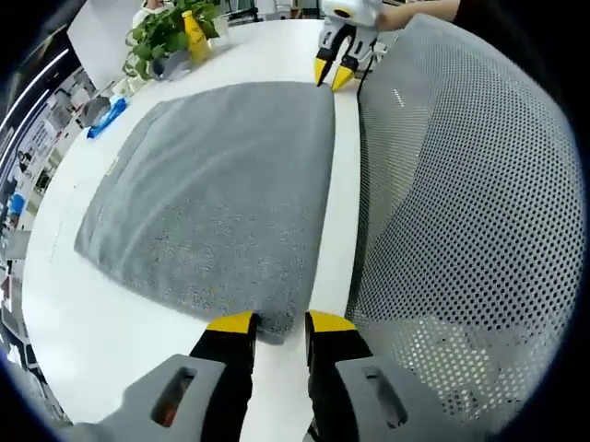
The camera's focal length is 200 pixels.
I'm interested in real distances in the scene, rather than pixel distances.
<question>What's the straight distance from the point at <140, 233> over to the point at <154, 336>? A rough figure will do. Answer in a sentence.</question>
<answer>The point at <140, 233> and the point at <154, 336> sit about 110 millimeters from each other.</answer>
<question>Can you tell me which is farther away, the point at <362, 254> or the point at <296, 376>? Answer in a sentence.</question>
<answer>Between the point at <362, 254> and the point at <296, 376>, the one lying at greater depth is the point at <362, 254>.</answer>
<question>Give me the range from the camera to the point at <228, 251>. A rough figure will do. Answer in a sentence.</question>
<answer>The point at <228, 251> has a depth from the camera of 156 millimeters.</answer>
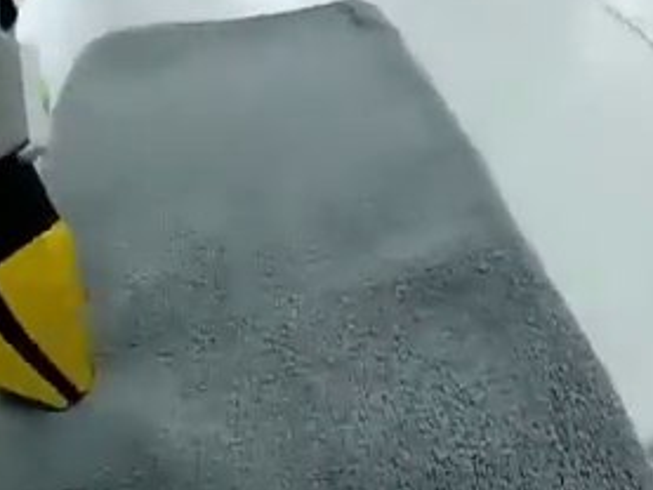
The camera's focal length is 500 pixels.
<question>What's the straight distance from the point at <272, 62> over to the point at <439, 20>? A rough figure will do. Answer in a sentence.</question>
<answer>The point at <272, 62> and the point at <439, 20> sit about 137 millimeters from each other.</answer>
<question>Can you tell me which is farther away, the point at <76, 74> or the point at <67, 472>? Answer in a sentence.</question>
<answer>Between the point at <76, 74> and the point at <67, 472>, the one lying at greater depth is the point at <76, 74>.</answer>
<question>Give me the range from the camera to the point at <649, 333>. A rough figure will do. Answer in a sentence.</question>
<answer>The point at <649, 333> has a depth from the camera of 158 millimeters.</answer>
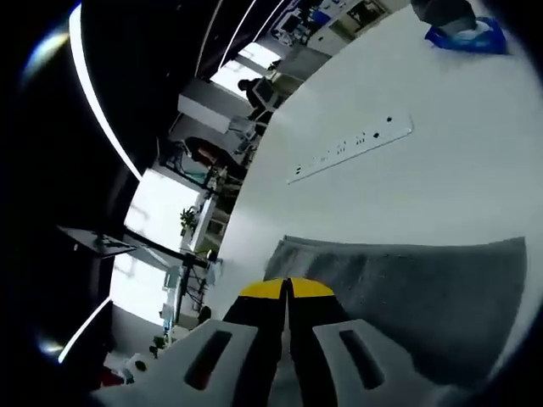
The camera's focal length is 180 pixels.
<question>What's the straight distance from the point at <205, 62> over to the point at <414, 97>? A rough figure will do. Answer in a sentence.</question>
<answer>The point at <205, 62> and the point at <414, 97> sit about 5339 millimeters from each other.</answer>
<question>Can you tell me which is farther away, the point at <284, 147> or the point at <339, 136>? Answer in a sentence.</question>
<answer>Between the point at <284, 147> and the point at <339, 136>, the one lying at greater depth is the point at <284, 147>.</answer>
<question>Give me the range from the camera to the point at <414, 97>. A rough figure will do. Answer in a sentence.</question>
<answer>The point at <414, 97> has a depth from the camera of 176 millimeters.</answer>
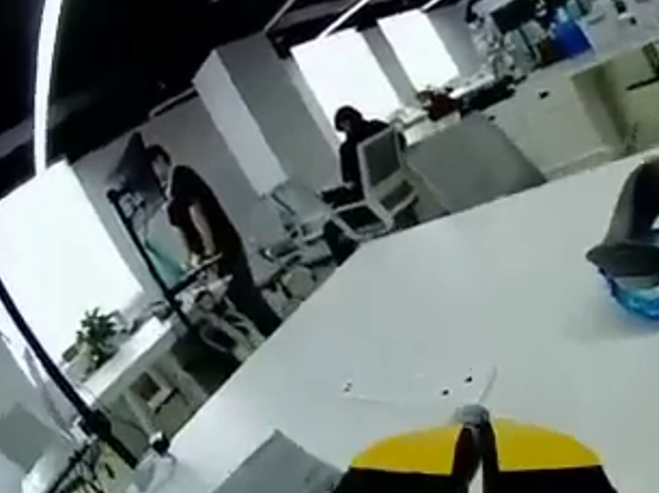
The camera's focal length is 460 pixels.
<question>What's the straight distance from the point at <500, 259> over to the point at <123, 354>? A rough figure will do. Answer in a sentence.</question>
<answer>The point at <500, 259> and the point at <123, 354> sit about 2695 millimeters from each other.</answer>
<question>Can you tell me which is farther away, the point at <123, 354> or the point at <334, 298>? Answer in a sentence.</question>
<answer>Between the point at <123, 354> and the point at <334, 298>, the one lying at greater depth is the point at <123, 354>.</answer>
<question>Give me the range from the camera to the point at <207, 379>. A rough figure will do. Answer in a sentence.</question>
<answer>The point at <207, 379> has a depth from the camera of 2908 millimeters.</answer>
